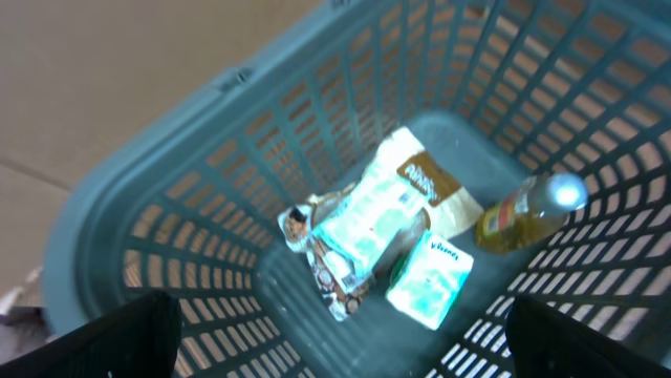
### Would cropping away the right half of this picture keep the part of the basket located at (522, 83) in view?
No.

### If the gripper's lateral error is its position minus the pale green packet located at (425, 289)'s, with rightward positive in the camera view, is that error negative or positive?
Negative.

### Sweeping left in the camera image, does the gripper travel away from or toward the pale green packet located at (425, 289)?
Away from.

